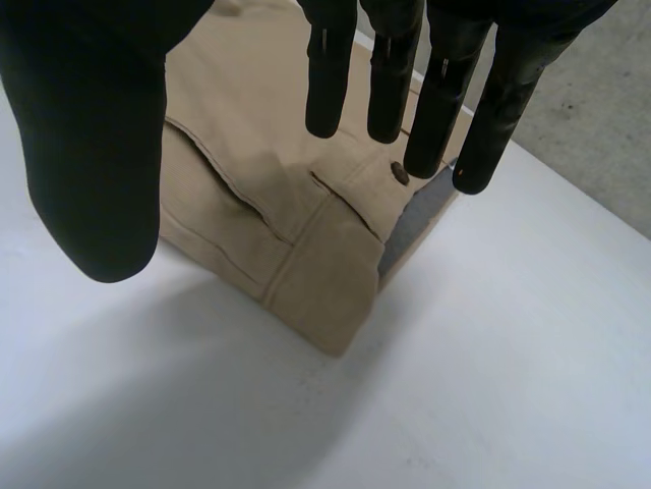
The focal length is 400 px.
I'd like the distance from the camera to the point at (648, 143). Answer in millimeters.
It's roughly 505 millimeters from the lens.

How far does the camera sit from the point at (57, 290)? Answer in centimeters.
Somewhere near 15.3 centimeters.

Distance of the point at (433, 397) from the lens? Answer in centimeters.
It's about 17.9 centimeters away.

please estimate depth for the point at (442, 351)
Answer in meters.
Estimated at 0.201 meters.

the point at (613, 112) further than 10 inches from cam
yes

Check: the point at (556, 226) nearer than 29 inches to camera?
yes

